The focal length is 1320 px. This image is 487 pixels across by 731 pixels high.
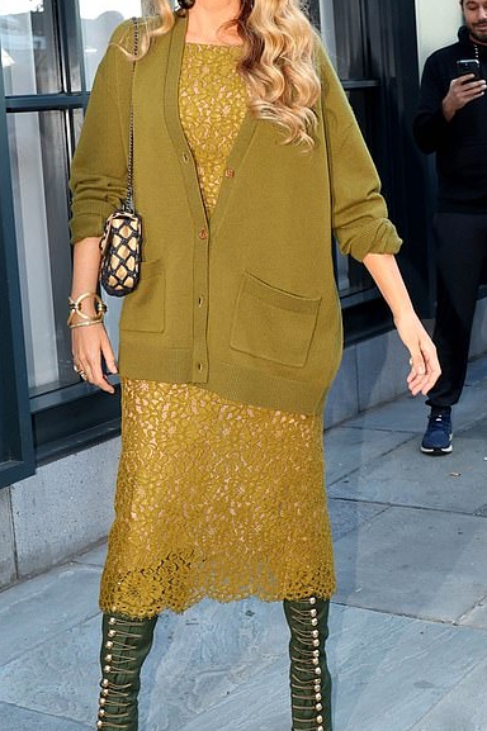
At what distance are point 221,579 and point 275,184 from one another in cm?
101

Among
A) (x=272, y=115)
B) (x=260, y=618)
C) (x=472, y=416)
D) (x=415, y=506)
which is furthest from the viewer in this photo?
(x=472, y=416)

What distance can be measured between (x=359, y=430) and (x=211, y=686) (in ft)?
10.7

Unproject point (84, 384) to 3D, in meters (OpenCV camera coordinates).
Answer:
(-0.67, 0.08, 5.55)

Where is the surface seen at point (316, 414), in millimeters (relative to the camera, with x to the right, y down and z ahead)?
(184, 125, 3354)

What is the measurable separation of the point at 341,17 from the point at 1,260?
12.0 feet

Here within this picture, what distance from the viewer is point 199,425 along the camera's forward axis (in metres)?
3.23

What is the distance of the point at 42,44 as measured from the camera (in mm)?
5396

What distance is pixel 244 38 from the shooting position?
319 centimetres

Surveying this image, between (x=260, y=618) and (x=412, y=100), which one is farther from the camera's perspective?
(x=412, y=100)

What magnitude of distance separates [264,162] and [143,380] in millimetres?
603

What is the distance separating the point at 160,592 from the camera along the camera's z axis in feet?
10.7

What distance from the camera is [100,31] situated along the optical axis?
5.80 m

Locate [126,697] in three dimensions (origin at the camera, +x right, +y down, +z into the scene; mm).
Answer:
(-287, 812, 3270)

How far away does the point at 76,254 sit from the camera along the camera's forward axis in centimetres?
336

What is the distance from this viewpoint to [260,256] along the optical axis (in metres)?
3.17

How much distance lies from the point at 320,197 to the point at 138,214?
1.46 feet

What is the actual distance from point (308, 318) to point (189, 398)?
35 centimetres

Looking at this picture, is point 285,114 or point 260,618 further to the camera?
point 260,618

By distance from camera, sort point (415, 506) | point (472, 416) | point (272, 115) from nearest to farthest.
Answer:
point (272, 115)
point (415, 506)
point (472, 416)

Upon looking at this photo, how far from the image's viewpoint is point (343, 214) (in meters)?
3.30

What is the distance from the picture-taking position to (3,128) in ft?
15.5
